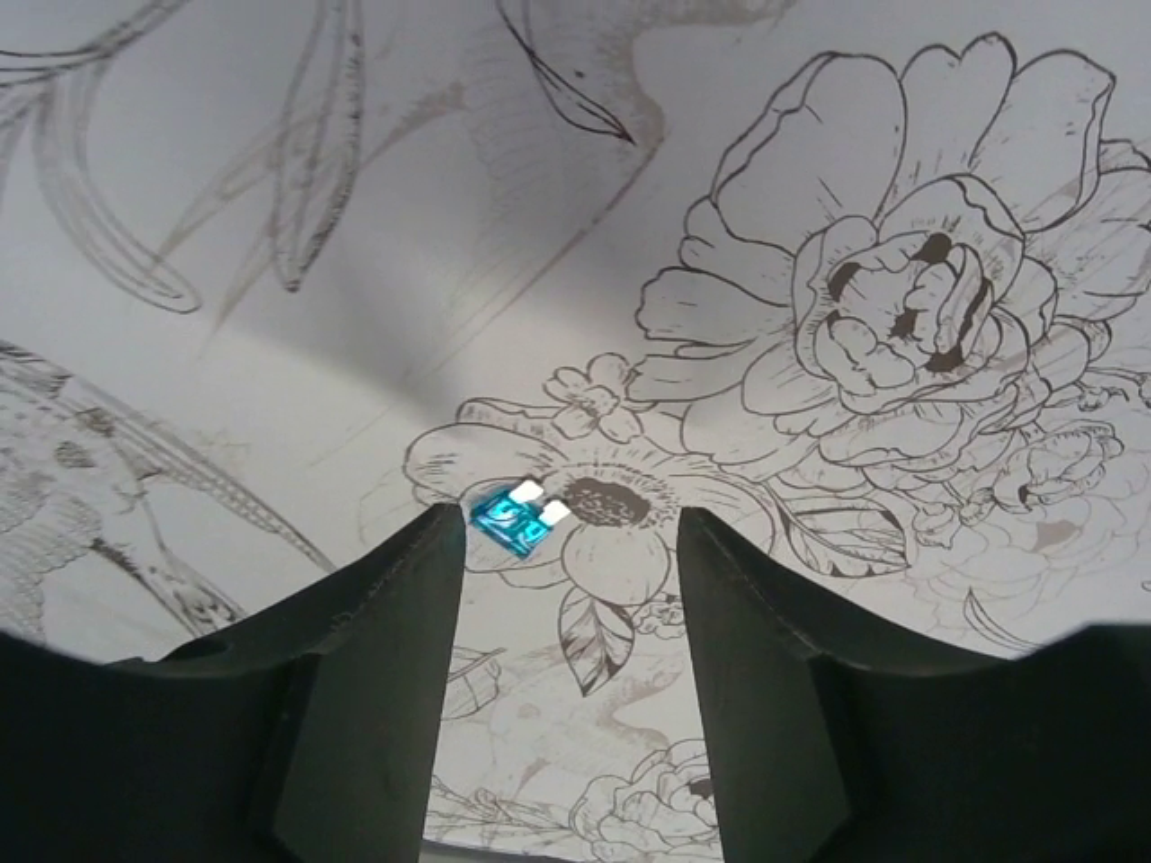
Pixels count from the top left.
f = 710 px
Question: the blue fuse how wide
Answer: 19 mm

